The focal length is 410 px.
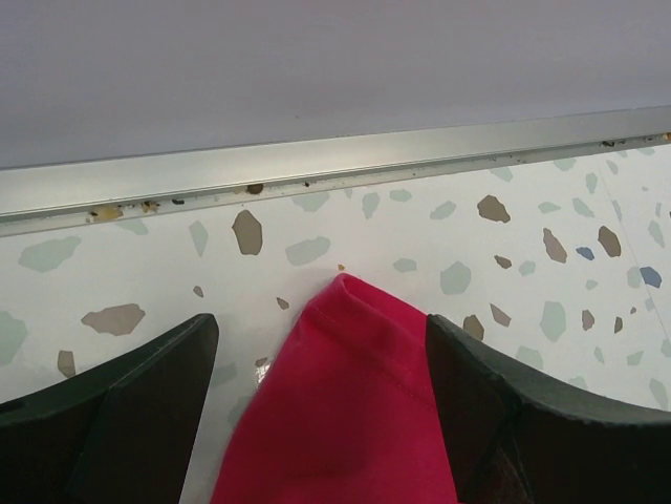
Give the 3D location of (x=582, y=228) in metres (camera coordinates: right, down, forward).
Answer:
(0.137, -0.015, 0.230)

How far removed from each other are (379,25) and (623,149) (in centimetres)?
20.1

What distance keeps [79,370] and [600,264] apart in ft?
0.840

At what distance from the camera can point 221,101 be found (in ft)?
0.550

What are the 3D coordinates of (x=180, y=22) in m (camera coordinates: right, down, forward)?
(-0.052, -0.075, 0.130)

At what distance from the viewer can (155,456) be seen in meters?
0.098

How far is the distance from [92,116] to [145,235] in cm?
4.9

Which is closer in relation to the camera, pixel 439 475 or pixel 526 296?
pixel 439 475

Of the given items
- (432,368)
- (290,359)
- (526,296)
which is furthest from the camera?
(526,296)

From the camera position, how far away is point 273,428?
15.5 cm

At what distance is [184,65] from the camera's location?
14.5 centimetres

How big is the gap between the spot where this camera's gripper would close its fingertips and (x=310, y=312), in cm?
2.1

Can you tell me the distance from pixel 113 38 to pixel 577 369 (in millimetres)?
242

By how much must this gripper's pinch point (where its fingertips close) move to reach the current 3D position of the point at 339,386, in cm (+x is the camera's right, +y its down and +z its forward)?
(0.7, 2.8, 1.5)

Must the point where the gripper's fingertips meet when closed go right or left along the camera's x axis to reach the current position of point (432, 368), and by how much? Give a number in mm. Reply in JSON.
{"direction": "right", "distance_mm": 39}

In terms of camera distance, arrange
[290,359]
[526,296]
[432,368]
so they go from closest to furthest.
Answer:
[432,368] → [290,359] → [526,296]

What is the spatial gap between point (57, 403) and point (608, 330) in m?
0.242

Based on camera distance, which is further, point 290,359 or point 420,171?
point 420,171

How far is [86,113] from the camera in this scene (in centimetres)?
15.2

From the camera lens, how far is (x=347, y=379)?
16.5 centimetres

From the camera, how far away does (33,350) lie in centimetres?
14.5

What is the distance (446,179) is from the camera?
214 millimetres

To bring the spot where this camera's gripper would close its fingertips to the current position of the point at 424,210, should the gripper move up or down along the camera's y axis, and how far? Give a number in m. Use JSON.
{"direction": "up", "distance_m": 0.047}

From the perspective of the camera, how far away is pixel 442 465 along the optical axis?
16.6 cm

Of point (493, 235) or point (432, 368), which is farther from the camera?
point (493, 235)

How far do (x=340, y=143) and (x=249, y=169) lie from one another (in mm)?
50

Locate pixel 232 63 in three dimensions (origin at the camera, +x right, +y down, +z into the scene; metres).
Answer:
(-0.041, -0.071, 0.151)
